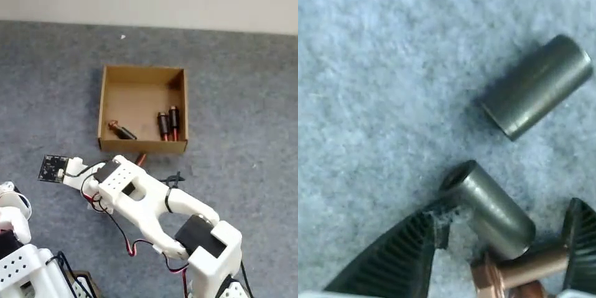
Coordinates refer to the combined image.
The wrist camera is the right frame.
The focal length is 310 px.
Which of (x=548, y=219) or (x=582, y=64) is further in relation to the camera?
(x=548, y=219)

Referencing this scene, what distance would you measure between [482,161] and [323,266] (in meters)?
0.071

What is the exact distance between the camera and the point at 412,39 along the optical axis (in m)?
0.100

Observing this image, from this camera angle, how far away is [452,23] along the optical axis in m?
0.099

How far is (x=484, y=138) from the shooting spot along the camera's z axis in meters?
0.109

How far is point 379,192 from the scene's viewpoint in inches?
4.49

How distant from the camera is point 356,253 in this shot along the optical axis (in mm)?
121

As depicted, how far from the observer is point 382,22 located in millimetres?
99

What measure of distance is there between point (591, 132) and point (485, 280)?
66 mm

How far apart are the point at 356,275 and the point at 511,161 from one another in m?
0.061

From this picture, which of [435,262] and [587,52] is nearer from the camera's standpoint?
[587,52]

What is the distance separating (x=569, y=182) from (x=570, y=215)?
0.014 meters

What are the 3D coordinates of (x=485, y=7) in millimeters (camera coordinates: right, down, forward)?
(12, -45, 98)

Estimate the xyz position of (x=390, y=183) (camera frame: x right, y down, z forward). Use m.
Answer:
(-0.020, 0.012, 0.113)

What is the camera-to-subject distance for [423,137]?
109 mm

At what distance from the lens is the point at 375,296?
81 millimetres

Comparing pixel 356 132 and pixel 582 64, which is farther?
pixel 356 132

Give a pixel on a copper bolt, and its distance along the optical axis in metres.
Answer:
[536,265], 0.112 metres
